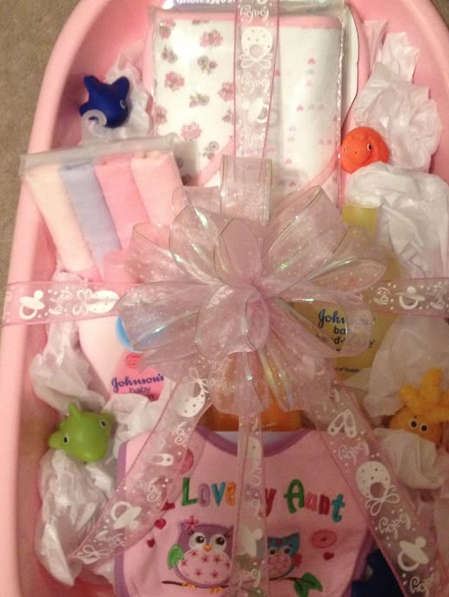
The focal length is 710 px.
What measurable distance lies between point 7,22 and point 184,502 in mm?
874

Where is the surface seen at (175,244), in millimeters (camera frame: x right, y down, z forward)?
(-45, -49, 646)

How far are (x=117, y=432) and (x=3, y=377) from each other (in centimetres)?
14

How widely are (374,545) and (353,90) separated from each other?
1.90ft

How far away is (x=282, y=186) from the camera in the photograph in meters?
0.88

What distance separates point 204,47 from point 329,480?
547mm

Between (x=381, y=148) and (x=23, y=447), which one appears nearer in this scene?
(x=23, y=447)

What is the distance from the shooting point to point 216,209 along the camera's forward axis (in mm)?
742

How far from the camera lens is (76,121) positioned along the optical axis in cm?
93

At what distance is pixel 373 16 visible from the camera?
971 millimetres

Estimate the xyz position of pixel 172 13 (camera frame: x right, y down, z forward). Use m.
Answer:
(-0.07, -0.36, 0.90)

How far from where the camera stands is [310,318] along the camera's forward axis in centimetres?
76

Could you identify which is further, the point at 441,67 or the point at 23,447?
the point at 441,67

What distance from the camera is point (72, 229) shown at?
31.3 inches

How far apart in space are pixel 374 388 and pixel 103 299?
31 centimetres

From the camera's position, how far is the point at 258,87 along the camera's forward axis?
85 centimetres

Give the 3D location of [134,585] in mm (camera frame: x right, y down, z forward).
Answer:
(-91, 293, 725)

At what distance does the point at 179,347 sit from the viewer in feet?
2.17

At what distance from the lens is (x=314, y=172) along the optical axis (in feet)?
2.91

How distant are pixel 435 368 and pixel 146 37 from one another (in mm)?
586

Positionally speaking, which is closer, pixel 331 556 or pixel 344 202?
pixel 331 556
